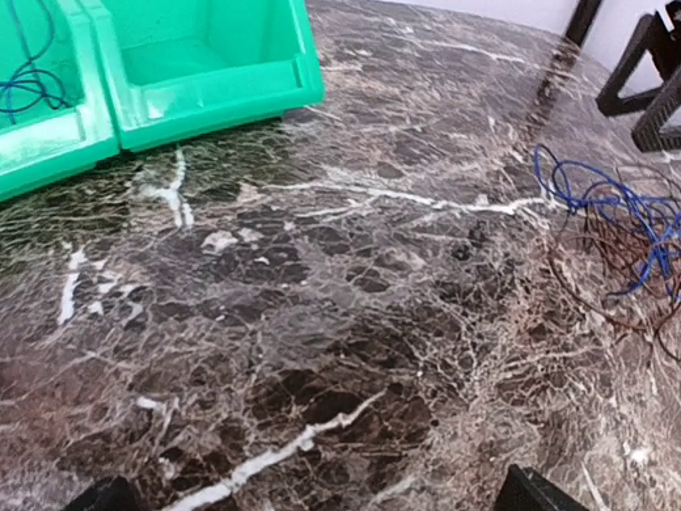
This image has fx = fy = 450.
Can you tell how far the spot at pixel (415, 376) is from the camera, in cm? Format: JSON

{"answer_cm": 17.6}

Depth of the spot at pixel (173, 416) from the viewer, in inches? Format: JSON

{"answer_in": 5.7}

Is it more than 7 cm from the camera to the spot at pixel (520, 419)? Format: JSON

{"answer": true}

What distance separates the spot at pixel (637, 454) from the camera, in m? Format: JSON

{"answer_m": 0.167}

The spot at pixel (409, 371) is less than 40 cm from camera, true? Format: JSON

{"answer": true}

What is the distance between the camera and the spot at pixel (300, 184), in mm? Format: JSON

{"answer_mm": 237}

